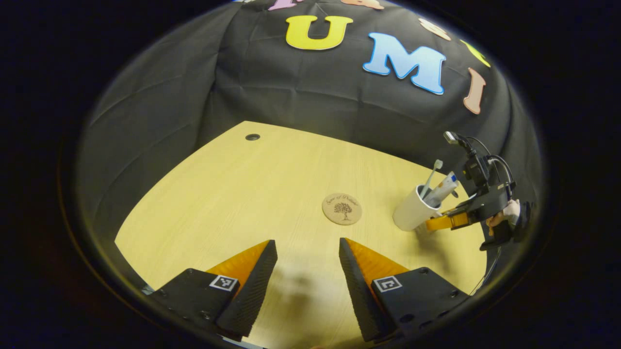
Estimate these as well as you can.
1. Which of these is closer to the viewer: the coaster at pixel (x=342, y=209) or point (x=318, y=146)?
It's the coaster at pixel (x=342, y=209).
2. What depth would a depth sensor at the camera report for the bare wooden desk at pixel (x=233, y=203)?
0.32 metres.
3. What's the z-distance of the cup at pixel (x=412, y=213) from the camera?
About 0.30 metres from the camera.
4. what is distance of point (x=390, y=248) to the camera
The depth is 0.29 metres.
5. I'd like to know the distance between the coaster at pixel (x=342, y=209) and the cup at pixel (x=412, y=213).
I get 0.17 metres.
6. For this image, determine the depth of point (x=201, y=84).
I'd say 0.59 metres.
